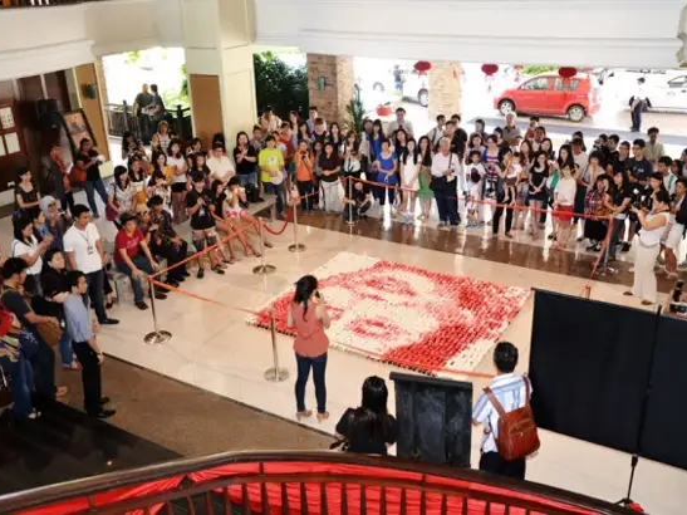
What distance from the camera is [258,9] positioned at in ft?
43.2

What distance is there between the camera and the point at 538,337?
5317 mm

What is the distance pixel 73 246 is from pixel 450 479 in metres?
5.88

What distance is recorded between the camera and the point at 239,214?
35.1 feet

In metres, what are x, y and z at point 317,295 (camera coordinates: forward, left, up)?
(6.46, 0.23, -0.34)

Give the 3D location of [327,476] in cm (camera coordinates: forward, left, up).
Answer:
(378, 8, -114)

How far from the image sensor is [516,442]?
16.6 ft

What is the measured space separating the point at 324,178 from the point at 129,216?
13.5 ft

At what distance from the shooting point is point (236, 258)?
36.2ft

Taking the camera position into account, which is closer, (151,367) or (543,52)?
(151,367)

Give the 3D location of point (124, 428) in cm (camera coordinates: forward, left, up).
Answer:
(731, 218, -171)

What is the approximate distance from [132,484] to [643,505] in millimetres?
4550

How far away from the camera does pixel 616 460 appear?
6640 mm

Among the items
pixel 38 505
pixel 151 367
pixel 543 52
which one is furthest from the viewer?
pixel 543 52

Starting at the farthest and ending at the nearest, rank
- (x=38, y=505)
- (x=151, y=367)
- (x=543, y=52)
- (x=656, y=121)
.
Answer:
1. (x=656, y=121)
2. (x=543, y=52)
3. (x=151, y=367)
4. (x=38, y=505)

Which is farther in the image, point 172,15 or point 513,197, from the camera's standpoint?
point 172,15

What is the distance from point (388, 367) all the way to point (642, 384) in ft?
11.5

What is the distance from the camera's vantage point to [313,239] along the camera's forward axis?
11634 mm

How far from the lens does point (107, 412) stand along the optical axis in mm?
7470

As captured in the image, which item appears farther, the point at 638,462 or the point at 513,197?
the point at 513,197

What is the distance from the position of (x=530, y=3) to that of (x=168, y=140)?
6329 mm

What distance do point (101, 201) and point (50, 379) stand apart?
6978 mm

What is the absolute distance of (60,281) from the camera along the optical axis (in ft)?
22.2
